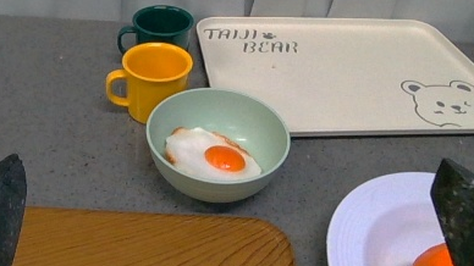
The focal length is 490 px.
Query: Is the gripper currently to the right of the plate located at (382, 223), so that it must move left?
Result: No.
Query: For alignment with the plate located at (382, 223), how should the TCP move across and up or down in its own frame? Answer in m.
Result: To center the plate located at (382, 223) on the tool axis, the gripper moves 0.164 m to the right and 0.245 m down.
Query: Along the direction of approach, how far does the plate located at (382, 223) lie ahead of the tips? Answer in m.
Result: The forward offset of the plate located at (382, 223) from the gripper's fingertips along the gripper's axis is 0.221 m.
